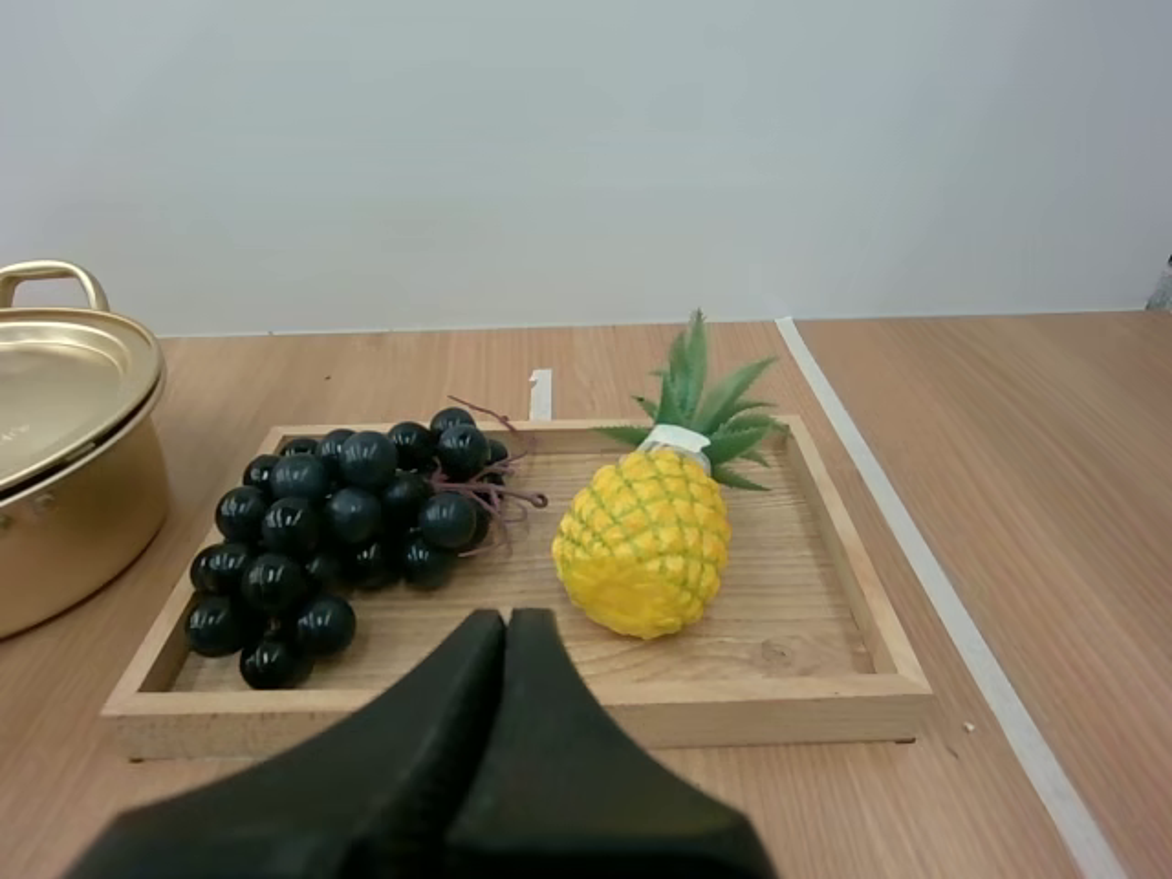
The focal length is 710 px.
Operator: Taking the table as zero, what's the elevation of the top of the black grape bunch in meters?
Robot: 0.064
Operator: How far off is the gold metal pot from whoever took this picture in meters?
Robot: 0.261
